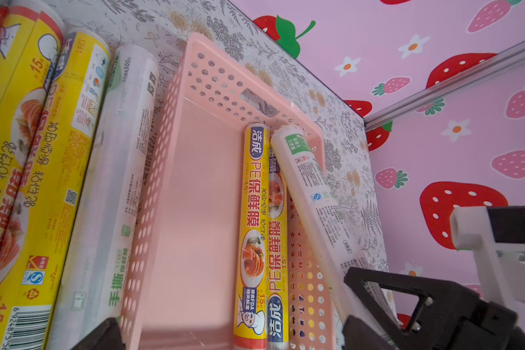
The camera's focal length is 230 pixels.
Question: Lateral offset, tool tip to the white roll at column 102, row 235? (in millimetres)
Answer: left: 110 millimetres

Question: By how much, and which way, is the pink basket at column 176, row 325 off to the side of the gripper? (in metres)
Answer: left: 0.065 metres

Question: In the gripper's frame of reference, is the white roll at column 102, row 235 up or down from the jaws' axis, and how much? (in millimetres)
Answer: down: 27 millimetres

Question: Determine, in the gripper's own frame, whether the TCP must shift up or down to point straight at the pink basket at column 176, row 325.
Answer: down

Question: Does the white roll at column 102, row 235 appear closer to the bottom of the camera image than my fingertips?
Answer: no

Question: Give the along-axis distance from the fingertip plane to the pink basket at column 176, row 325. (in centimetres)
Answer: around 10.1 centimetres

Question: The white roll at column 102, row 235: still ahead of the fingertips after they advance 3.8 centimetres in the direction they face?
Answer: yes

